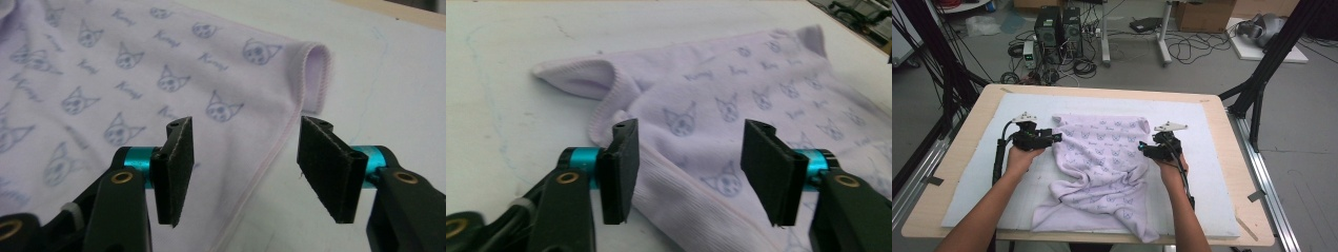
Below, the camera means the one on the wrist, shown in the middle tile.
I want to know how far the point at (487, 99) is from the camera.
15.1 cm
Give me the range from the camera to the point at (555, 84).
16.8 cm
For this photo, is the point at (637, 63) or the point at (710, 240) closer to the camera?
the point at (710, 240)
Based on this photo, what's the distance between the point at (782, 27) and the point at (555, 84)?
37.4 cm
Tell me how far into the scene the point at (710, 113) sits, measured from the camera.
18.6 cm
Which one's further back, the point at (782, 27) or the point at (498, 36)?
the point at (782, 27)
Find the distance between the point at (637, 63) and the point at (498, 36).
11.8 cm
Based on this photo, what's the distance between the point at (710, 240) and the point at (710, 113)?
10.9 cm
